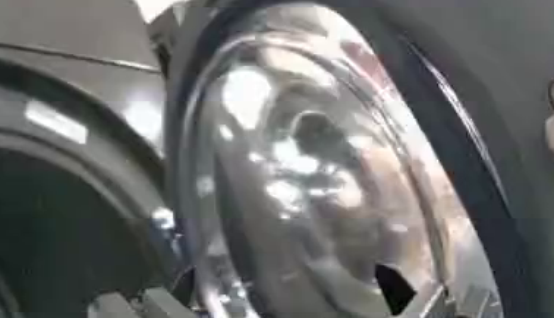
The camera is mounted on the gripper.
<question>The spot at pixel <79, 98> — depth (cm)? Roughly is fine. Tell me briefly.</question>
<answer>Somewhere near 61 cm.</answer>
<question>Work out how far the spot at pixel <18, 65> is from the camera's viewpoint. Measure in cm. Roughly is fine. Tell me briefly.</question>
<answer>Looks like 54 cm.</answer>
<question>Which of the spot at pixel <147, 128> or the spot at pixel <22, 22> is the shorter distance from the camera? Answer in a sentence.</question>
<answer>It looks like the spot at pixel <22, 22> is nearer.</answer>
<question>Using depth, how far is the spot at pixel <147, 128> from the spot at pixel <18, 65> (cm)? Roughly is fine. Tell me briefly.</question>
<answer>Looks like 19 cm.</answer>
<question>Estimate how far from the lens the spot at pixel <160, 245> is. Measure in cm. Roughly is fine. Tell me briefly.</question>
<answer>Roughly 64 cm from the viewpoint.</answer>
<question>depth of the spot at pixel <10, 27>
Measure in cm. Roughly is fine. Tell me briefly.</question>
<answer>Approximately 55 cm.</answer>
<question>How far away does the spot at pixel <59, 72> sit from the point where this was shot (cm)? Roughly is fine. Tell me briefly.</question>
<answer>Roughly 59 cm from the viewpoint.</answer>
